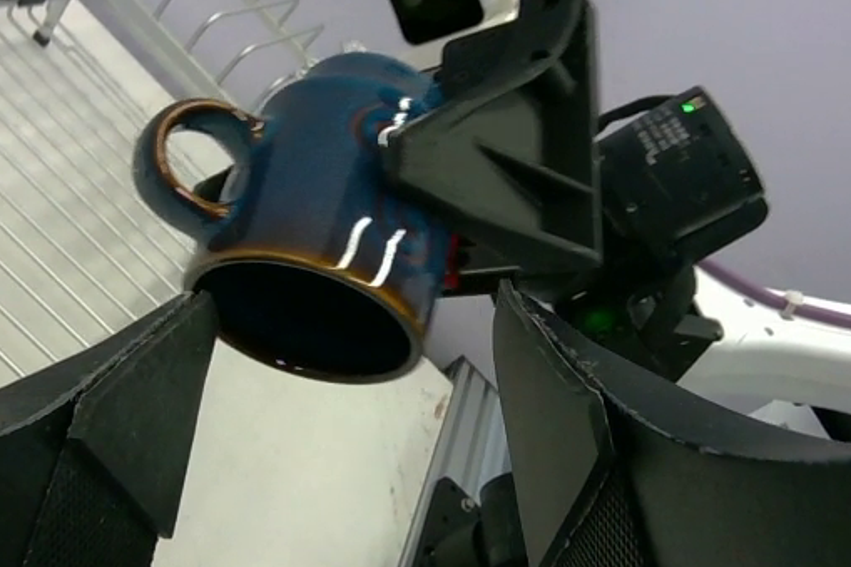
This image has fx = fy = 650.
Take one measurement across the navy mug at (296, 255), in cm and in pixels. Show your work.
True size ~ 7.9 cm
Edges: (281, 88), (307, 375)
Apparent size = sqrt((307 - 281)**2 + (375 - 88)**2) = 288 px
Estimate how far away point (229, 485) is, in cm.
50.4
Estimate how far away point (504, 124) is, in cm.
19.0
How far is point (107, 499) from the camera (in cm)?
9.5
